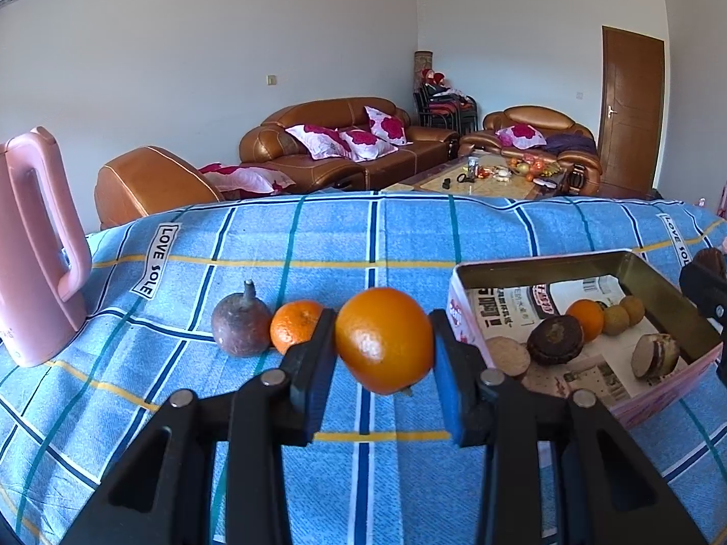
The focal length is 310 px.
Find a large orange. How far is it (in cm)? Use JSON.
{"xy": [384, 338], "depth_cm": 9.5}
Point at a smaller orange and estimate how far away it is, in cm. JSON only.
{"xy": [293, 324], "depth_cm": 19.5}
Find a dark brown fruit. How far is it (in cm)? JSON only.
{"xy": [239, 319], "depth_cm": 19.2}
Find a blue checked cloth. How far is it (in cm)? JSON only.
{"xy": [381, 483], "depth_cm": 12.4}
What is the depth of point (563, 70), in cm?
304.1
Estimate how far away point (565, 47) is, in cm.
288.8
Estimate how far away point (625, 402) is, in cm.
14.3
